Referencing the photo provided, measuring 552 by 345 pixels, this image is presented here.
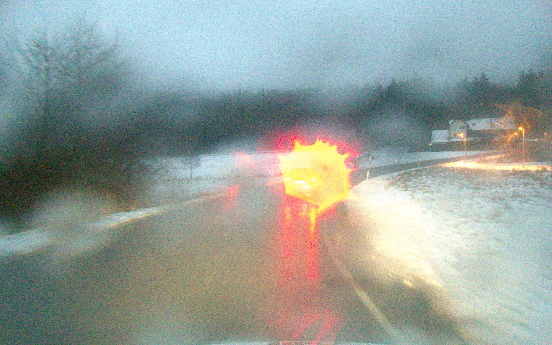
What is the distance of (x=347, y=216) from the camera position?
51.3 feet

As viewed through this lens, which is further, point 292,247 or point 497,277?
point 292,247

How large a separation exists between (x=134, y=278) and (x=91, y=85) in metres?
17.4

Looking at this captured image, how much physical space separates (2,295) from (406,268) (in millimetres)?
5699

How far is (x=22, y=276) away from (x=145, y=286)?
1.86 m

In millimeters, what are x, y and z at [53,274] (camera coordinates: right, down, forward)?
(-3255, 1433, 6664)

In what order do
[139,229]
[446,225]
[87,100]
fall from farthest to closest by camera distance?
1. [87,100]
2. [446,225]
3. [139,229]

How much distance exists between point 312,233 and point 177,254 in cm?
418

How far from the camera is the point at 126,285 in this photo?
622cm

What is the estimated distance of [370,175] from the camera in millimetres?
45411

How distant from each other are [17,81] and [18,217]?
1504cm

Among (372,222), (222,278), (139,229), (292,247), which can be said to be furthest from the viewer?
(372,222)

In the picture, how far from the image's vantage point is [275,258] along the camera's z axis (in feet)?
27.3

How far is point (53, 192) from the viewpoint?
1481 centimetres

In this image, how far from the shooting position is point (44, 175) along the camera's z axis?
584 inches

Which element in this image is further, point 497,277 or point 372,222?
point 372,222

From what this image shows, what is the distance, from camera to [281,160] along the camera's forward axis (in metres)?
22.7

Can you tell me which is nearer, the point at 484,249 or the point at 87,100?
the point at 484,249

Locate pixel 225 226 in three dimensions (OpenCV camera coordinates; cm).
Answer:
(-147, 145, 1240)

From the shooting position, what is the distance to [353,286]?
6.28 meters

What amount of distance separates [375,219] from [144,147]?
44.2 feet

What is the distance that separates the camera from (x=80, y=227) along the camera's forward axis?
41.5 feet

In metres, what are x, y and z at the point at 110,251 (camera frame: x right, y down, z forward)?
(-3.18, 1.45, 8.66)
